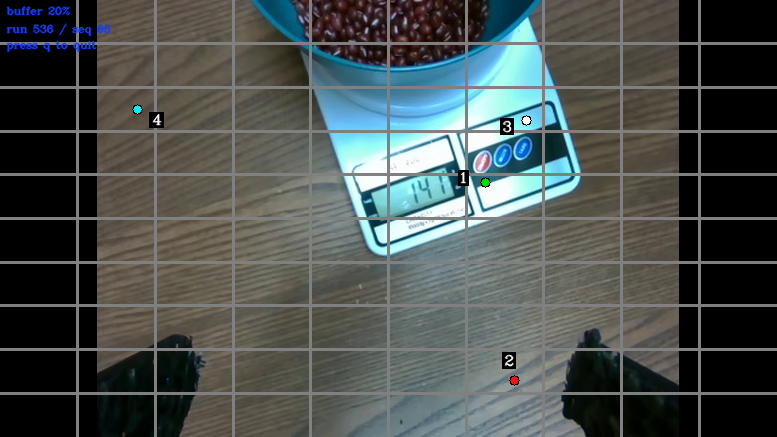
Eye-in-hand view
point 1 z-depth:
26 cm
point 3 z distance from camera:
26 cm
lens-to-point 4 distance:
28 cm
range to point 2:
27 cm
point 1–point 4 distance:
25 cm
